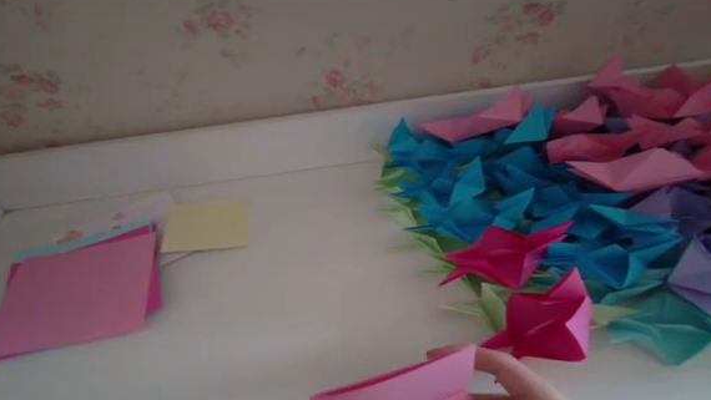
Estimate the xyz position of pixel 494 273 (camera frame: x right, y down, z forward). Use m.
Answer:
(0.111, 0.078, 0.303)

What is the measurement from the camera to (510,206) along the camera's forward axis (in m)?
0.339

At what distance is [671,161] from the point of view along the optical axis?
1.115 feet

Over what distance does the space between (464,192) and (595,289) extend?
157 millimetres

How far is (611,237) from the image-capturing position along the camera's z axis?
0.321 meters

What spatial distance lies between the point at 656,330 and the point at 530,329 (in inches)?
3.81

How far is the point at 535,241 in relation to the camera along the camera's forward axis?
301 millimetres

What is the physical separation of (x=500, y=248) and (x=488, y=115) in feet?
0.696

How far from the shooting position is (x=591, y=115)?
445mm

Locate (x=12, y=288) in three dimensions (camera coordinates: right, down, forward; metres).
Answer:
(-0.363, 0.124, 0.390)

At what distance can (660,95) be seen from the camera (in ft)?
1.475

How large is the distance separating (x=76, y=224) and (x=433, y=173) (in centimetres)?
46.6

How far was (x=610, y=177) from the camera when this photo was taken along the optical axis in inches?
13.46

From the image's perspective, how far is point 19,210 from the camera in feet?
1.809

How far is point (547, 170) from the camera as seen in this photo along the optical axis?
1.326ft

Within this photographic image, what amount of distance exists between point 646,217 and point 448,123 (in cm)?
23.1

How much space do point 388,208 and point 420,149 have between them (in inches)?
3.74

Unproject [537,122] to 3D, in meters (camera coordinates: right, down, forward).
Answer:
(0.196, -0.108, 0.432)
